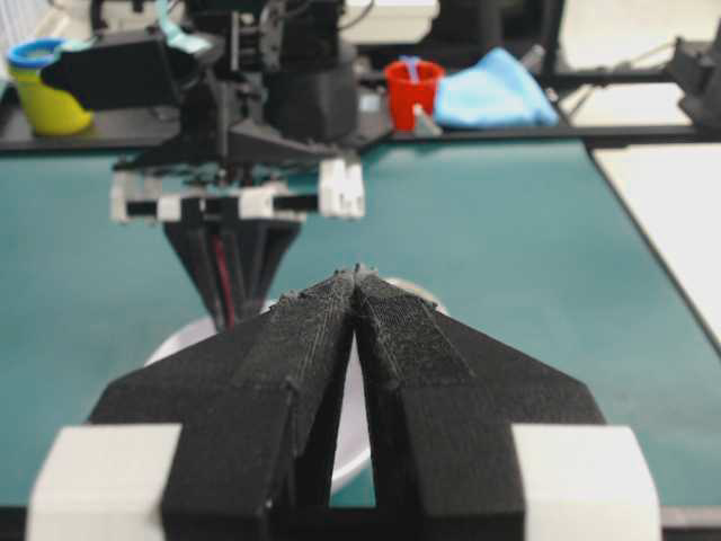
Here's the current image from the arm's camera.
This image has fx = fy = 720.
pixel (x=390, y=167) vs pixel (x=319, y=259), which is further away Answer: pixel (x=390, y=167)
pixel (x=17, y=112) vs pixel (x=211, y=43), which is further away Answer: pixel (x=17, y=112)
pixel (x=251, y=396) vs pixel (x=43, y=440), which is further away Answer: pixel (x=43, y=440)
In this picture, how far from the camera is pixel (x=99, y=151)? [inches] Answer: approx. 28.7 inches
Could you tell me how far apart pixel (x=99, y=151) and pixel (x=43, y=440) really are? [inches] Answer: approx. 15.1 inches
